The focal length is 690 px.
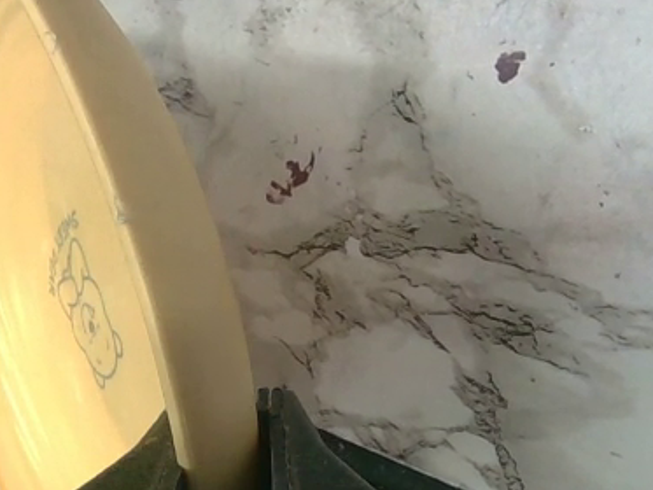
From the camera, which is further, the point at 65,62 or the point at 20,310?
the point at 20,310

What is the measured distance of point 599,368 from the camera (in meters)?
0.214

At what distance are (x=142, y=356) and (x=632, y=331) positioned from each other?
0.143 meters

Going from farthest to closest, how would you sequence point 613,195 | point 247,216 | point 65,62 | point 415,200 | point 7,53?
point 247,216 → point 415,200 → point 613,195 → point 7,53 → point 65,62

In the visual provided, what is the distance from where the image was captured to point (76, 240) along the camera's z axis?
0.597ft

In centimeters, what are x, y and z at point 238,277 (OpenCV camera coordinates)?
(-3.5, 1.3, 27.0)

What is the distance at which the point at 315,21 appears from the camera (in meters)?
0.241

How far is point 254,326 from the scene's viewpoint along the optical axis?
0.886 feet

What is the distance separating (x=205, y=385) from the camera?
0.097 meters

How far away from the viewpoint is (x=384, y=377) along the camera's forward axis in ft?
0.813

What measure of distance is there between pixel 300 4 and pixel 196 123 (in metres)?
0.060

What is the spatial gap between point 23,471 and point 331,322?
0.404ft

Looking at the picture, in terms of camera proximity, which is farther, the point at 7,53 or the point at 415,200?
the point at 415,200

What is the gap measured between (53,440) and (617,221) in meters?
0.192

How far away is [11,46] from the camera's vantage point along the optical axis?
0.181 metres

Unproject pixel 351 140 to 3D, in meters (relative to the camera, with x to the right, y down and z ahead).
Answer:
(0.008, -0.035, 0.241)

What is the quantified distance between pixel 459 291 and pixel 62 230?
12.7 cm

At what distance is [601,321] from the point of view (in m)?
0.213

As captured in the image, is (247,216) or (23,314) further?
(247,216)

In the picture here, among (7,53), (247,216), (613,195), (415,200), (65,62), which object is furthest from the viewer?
(247,216)

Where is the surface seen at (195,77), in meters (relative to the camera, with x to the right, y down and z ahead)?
(-0.051, -0.063, 0.267)

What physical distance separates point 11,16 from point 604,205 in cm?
17.1

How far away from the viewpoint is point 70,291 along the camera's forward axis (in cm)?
19.4
